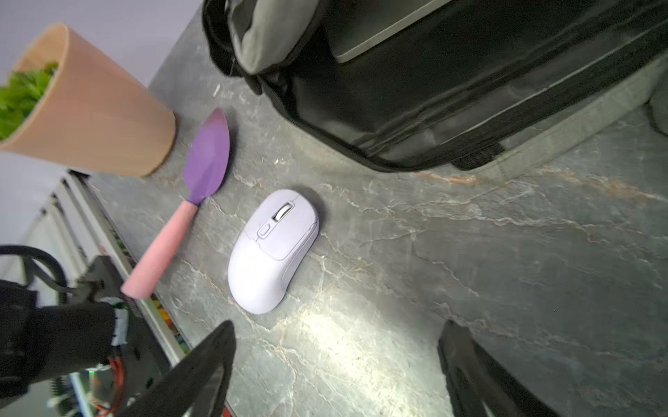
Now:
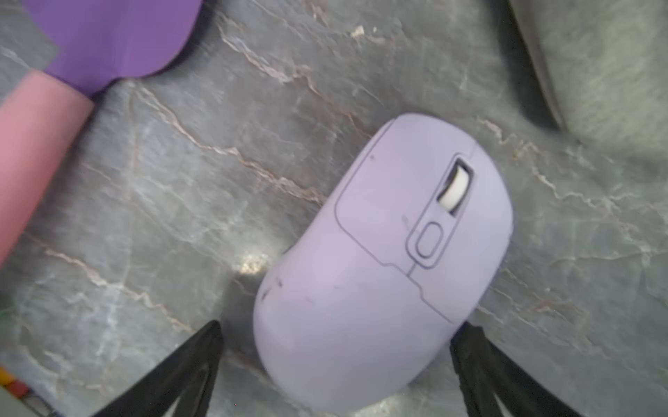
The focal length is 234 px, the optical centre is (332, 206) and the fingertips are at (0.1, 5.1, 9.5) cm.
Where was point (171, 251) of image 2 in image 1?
[213, 256]
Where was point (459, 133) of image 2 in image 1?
[293, 193]
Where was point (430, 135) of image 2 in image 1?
[278, 197]
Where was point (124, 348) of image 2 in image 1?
[197, 296]
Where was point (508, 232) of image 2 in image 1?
[312, 225]
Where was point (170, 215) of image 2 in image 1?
[215, 242]
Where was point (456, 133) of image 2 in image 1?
[291, 193]
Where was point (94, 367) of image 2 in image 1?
[188, 304]
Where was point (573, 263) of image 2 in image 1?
[372, 243]
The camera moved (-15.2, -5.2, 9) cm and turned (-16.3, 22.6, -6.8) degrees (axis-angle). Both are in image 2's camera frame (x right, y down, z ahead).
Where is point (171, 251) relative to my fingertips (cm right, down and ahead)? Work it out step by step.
Match in image 1: (213, 256)
Lens distortion: small
With the camera's turn undone = (213, 256) rotated by (16.3, -22.6, 6.8) degrees = (58, 167)
Parallax in x = 58 - 171 = -113 px
Pixels from centre = 58 - 332 = -274 px
Depth = (focal length * move right - pixels from centre * move ahead) / parallax = (234 * (-15.2) - (-274) * 9) / (-113) = (-3556.8 - (-2466)) / (-113) = -1090.8 / (-113) = 9.7 cm
Right of the camera ~ -6.7 cm
Down from the camera ~ 1.7 cm
From the fingertips = (right, down, depth) - fingertips = (-6.7, 1.7, 9.7) - (0.1, 5.1, 9.5) = (-6.8, -3.4, 0.2) cm
Between the fingers? no
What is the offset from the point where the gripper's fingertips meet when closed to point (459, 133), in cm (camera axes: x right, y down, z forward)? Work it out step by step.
Match in image 1: (293, 193)
Lens distortion: small
With the camera's turn undone = (293, 193) rotated by (16.3, -22.6, 6.8) degrees = (185, 102)
Parallax in x = 185 - 459 = -274 px
Pixels from centre = 185 - 332 = -147 px
Depth = (focal length * move right - pixels from centre * move ahead) / parallax = (234 * (-15.2) - (-147) * 9) / (-274) = (-3556.8 - (-1323)) / (-274) = -2233.8 / (-274) = 8.2 cm
Right of the camera ~ 4.5 cm
Down from the camera ~ -2.4 cm
From the fingertips = (right, down, depth) - fingertips = (4.5, -2.4, 8.2) - (0.1, 5.1, 9.5) = (4.4, -7.5, -1.3) cm
Between the fingers? no
